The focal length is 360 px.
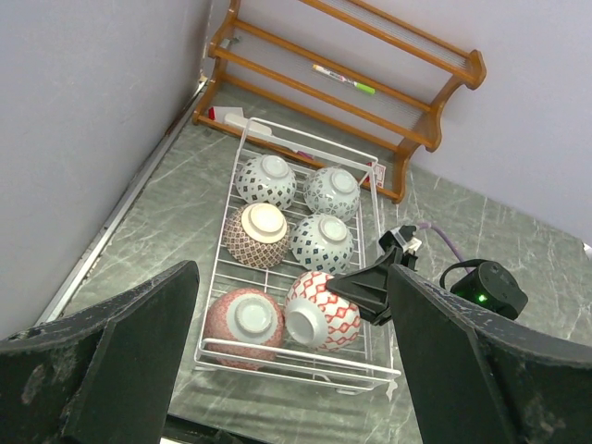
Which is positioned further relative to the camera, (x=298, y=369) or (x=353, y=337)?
(x=298, y=369)

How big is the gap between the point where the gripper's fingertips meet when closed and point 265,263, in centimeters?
43.2

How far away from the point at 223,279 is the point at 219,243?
6.2cm

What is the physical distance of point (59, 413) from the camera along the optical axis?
0.208ft

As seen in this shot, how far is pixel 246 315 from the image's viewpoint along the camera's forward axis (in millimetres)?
477

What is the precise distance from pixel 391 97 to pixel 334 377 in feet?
1.986

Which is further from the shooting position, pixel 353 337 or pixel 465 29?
pixel 465 29

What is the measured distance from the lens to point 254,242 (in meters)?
0.556

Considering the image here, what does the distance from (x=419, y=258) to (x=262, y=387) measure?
17.06 inches

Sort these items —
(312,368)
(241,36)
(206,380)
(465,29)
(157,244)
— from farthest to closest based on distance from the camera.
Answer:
(241,36), (465,29), (157,244), (312,368), (206,380)

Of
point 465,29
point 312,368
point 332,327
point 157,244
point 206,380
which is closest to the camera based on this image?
point 332,327

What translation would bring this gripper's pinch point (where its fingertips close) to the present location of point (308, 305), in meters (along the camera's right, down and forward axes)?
(0.016, 0.087, 0.323)

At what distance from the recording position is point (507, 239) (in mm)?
916

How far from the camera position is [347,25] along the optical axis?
730 millimetres

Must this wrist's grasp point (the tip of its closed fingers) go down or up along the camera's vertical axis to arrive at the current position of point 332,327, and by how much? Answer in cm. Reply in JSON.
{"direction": "down", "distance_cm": 11.5}

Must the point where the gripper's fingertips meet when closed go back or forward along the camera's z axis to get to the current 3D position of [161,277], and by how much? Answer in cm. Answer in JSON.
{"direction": "back", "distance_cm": 3.0}

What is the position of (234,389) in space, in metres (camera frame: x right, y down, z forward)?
(-0.087, 0.236, 0.514)

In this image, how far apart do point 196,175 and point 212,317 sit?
31.3cm

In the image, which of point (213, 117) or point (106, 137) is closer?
point (106, 137)

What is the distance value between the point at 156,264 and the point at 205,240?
9.1 cm

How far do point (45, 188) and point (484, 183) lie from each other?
965 millimetres

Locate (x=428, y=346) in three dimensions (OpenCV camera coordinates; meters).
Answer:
(0.030, 0.027, 0.081)

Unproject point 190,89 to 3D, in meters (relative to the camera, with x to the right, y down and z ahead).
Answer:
(-0.235, -0.302, 0.804)

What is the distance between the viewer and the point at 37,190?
0.380 m

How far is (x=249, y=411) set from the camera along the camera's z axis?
0.505 metres

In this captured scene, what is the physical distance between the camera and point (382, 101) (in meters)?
0.827

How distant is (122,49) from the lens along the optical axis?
0.442 metres
